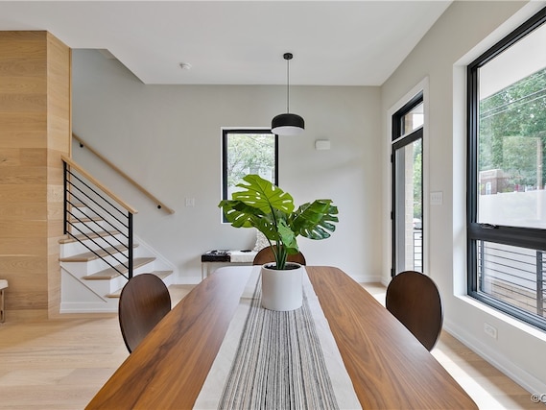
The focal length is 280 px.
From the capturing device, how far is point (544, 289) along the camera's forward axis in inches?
66.2

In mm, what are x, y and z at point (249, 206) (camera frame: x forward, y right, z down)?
(1086, -86, 8)

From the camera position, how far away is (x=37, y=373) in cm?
195

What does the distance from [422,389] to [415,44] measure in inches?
133

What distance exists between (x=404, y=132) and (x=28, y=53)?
14.0ft

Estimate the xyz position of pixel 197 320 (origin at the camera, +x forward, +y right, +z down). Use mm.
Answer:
(1050, -277, 425)

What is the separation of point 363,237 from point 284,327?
340 cm

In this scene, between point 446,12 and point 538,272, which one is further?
point 446,12

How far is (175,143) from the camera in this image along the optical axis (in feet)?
13.7

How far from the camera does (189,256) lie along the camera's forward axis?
4146 mm

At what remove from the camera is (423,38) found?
2.81 metres

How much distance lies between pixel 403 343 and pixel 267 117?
3.72 meters

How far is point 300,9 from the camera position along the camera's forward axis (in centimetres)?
244

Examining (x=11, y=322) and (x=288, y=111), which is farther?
(x=288, y=111)

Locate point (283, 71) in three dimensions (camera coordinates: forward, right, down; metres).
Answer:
(3.63, 0.14, -1.72)

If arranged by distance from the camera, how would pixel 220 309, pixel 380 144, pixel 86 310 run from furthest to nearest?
1. pixel 380 144
2. pixel 86 310
3. pixel 220 309

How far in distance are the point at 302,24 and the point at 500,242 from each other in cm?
249

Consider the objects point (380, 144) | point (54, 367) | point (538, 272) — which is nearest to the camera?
point (538, 272)

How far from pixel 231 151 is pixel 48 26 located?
2.31 metres

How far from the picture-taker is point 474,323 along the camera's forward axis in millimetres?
2110

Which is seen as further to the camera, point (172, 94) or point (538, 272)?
point (172, 94)

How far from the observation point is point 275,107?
4115 millimetres

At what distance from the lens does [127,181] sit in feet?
13.7
